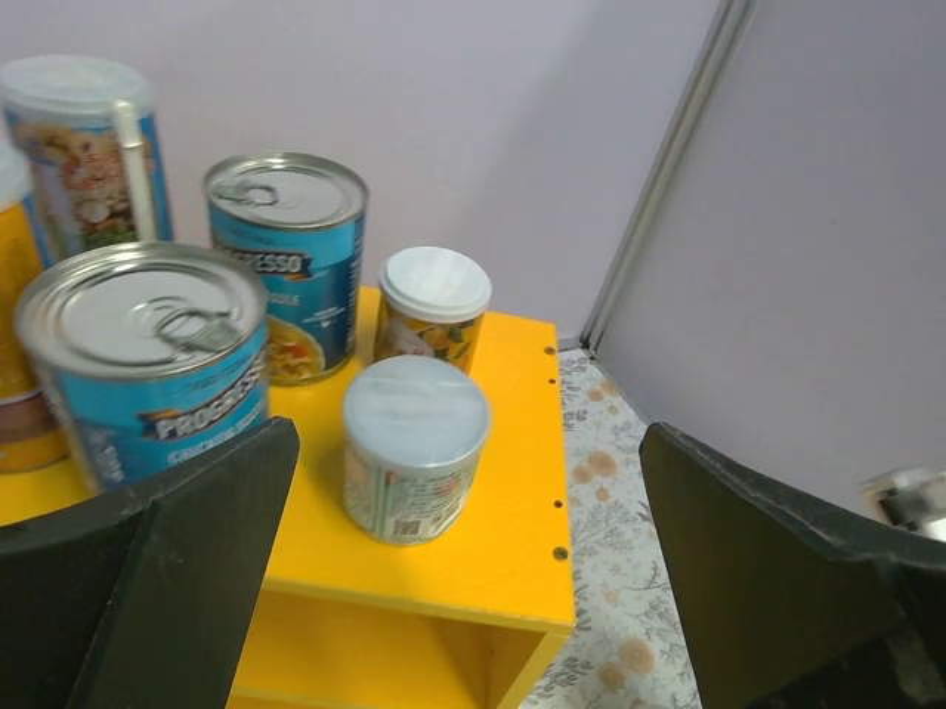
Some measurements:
**Seen from the wrist camera, is moving the short white-lidded can near (416, 414) toward the pale-lidded can near (64, 99) a move to the right or to the left? Format: JSON**
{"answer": "left"}

**If you use the pale-lidded can near (64, 99) as a reference, is the grey-lidded can near (287, 210) on the left or the right in the photo? Format: JSON**
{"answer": "right"}

**Would a 0.04 meters advance along the gripper axis move the fingertips beyond the level of the short white-lidded can near (416, 414)? Format: JSON**
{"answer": false}

